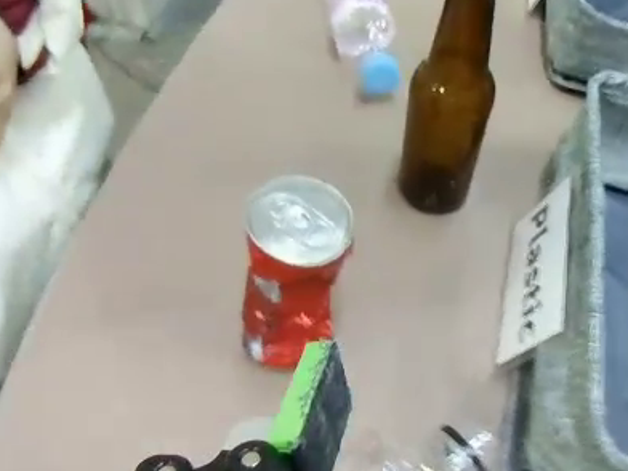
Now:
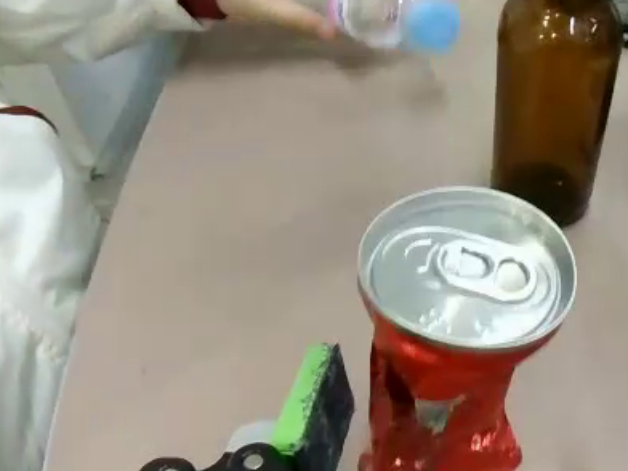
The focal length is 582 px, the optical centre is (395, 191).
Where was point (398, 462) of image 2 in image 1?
[255, 314]
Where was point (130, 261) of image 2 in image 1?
[149, 150]
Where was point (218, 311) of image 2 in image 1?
[196, 199]
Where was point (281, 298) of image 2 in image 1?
[237, 202]
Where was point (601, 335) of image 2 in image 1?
[426, 291]
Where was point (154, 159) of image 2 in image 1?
[186, 79]
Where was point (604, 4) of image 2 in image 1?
[479, 81]
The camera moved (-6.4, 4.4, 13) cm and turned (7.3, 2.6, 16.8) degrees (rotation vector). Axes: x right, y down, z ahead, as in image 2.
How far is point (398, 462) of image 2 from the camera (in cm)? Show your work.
In image 1: (255, 314)
Lens distortion: too large to triangulate
Depth by eye ≈ 16.3 cm
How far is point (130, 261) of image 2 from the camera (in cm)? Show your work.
In image 1: (149, 150)
Lens distortion: too large to triangulate
Depth by eye ≈ 29.8 cm
